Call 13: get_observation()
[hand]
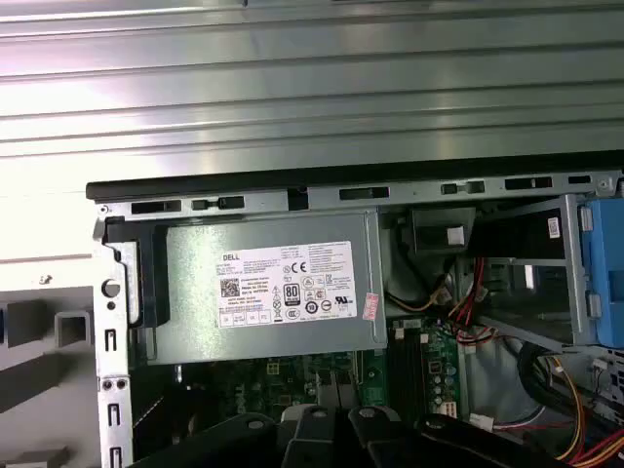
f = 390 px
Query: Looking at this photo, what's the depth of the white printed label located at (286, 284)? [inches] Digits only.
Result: 8.5
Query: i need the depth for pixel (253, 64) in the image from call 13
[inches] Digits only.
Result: 15.1
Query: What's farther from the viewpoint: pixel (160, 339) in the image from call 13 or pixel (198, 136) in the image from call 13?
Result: pixel (198, 136) in the image from call 13
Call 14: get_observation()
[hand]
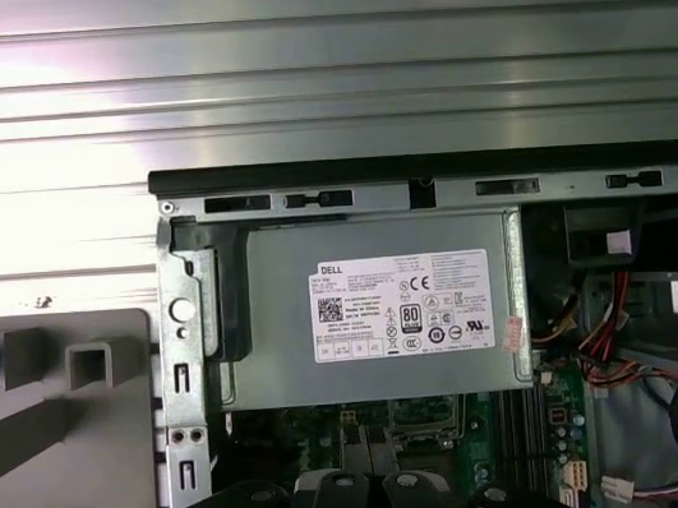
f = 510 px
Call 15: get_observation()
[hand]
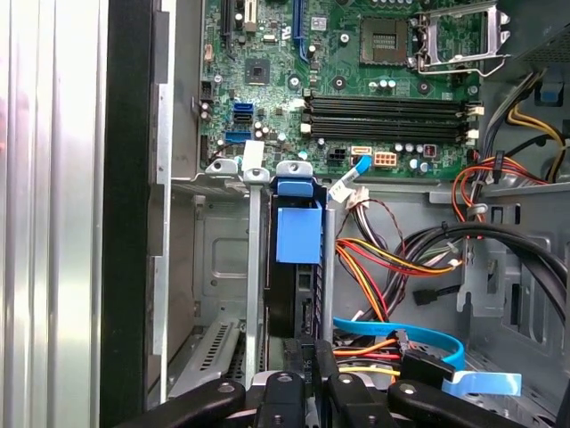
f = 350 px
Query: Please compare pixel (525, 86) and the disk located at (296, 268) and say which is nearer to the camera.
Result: disk located at (296, 268)
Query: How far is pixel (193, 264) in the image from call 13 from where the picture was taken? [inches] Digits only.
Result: 8.4
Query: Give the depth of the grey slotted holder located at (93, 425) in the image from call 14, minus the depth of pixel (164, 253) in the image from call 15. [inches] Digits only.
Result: 8.0
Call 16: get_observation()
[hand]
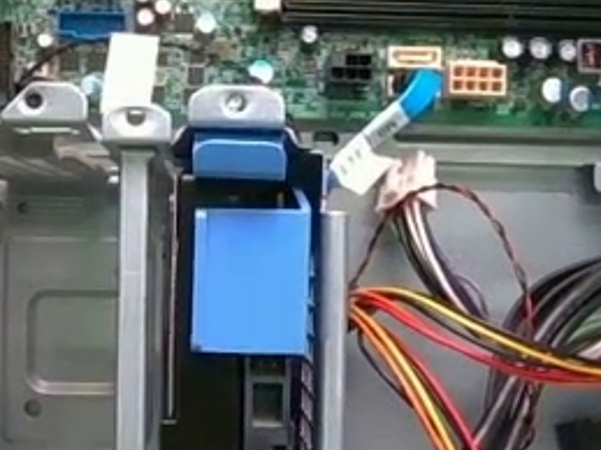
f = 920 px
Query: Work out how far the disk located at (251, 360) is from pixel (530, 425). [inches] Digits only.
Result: 5.0
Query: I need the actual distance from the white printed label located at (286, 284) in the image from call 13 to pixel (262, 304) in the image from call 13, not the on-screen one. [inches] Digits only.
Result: 0.7
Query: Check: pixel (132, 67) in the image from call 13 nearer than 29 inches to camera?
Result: yep
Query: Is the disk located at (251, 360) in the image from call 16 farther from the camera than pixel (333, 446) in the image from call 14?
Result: nope
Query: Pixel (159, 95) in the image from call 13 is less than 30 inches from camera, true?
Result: yep
